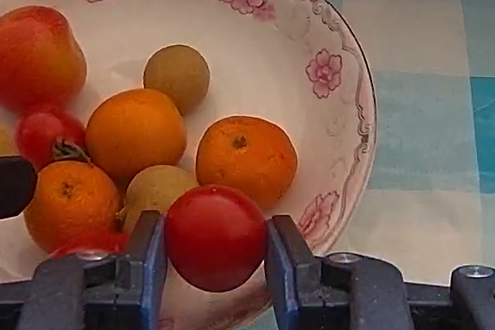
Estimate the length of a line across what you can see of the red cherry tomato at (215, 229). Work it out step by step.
Real size: about 2.5 cm
Opposite edges: (215, 186), (215, 293)
Apparent size = 293 - 186 = 107 px
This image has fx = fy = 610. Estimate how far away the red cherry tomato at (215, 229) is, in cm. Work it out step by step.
Distance from the camera = focal length * real size / apparent size = 610 * 2.5 / 107 = 14.3 cm
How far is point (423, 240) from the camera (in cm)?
19.6
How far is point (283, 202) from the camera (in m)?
0.200
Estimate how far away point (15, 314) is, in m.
0.086
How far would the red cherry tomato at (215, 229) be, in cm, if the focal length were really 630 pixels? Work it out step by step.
Distance from the camera = focal length * real size / apparent size = 630 * 2.5 / 107 = 14.7 cm
